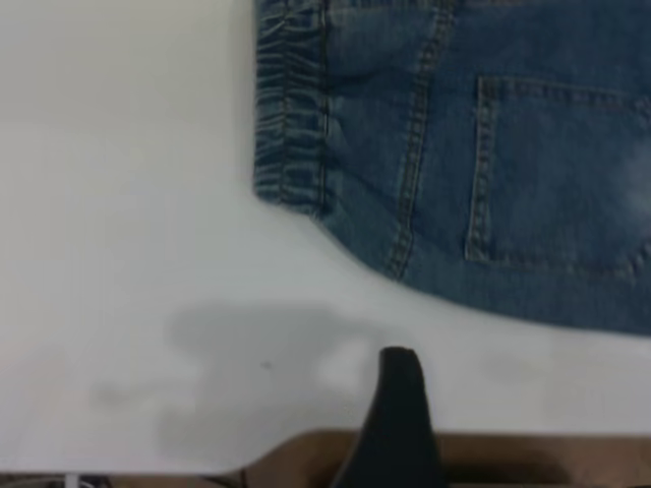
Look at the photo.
camera range to the point at <399, 382>:
10.8 centimeters
the point at <390, 469> compared to the point at <407, 368>, nearer:
The point at <390, 469>
Euclidean distance the point at <390, 469> to the point at <407, 368>:
3.3 centimeters
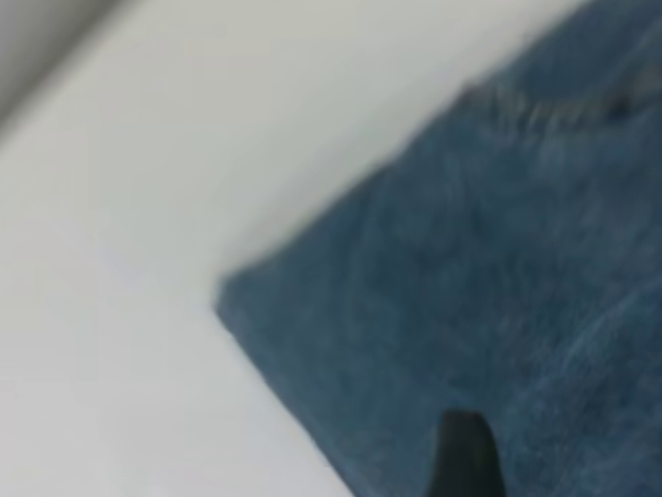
camera range to the point at <351, 73>:
36.7 centimeters
Euclidean distance the point at <493, 18> to the point at <517, 39>:
1.4 centimeters
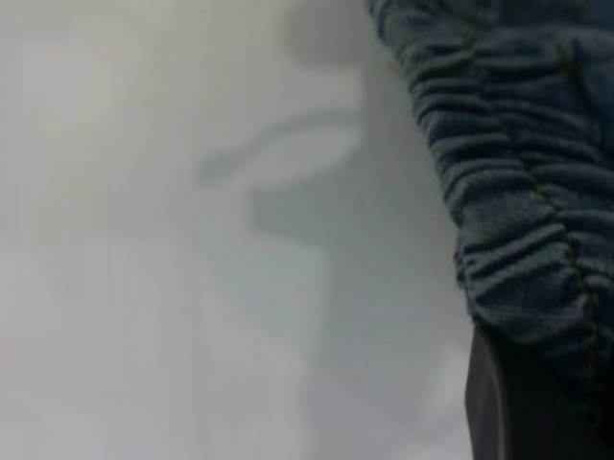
camera range to the point at <531, 360>:
11.1 centimeters
Euclidean distance the point at <531, 436> to the point at <523, 413>:
0.7 centimeters
